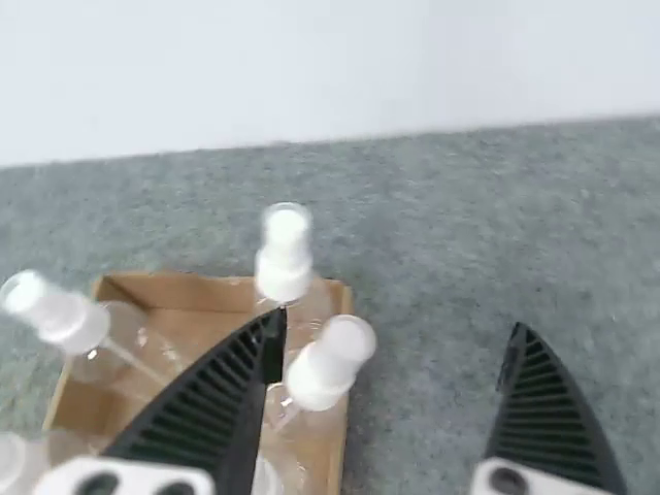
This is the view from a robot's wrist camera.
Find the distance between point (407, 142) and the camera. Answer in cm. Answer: 40.3 cm
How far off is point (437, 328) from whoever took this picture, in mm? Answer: 311 mm
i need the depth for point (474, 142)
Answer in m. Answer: 0.390 m
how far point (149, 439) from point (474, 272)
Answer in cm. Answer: 28.0 cm
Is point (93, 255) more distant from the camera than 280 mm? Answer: Yes
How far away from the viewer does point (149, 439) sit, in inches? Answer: 3.3 in
